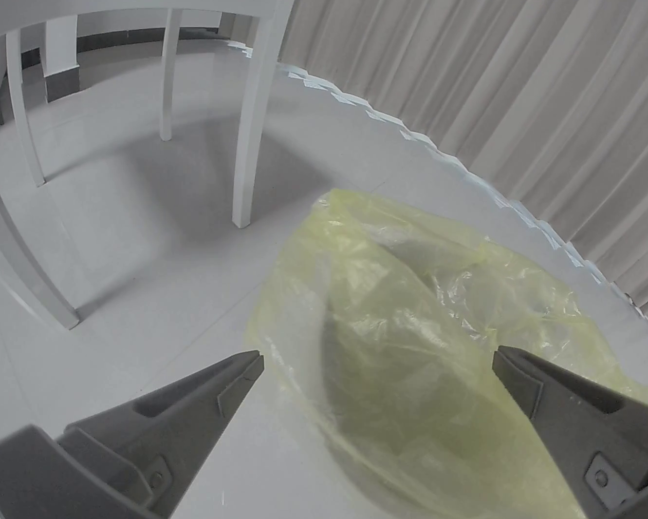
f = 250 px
The surface at (553, 215) is how far from the surface at (584, 126)? 46.3 cm
Kindly provide the distance between the surface at (490, 129) and the surface at (159, 343). 133.1 cm
Range to the surface at (526, 101)? 72.8 cm
Is the surface at (577, 287) located more distant from the camera compared to the surface at (394, 110)? No
Need depth of the surface at (584, 126) from the camera. 63.2 cm
Could you estimate how far the surface at (553, 215) is from the camera? 92.7 cm
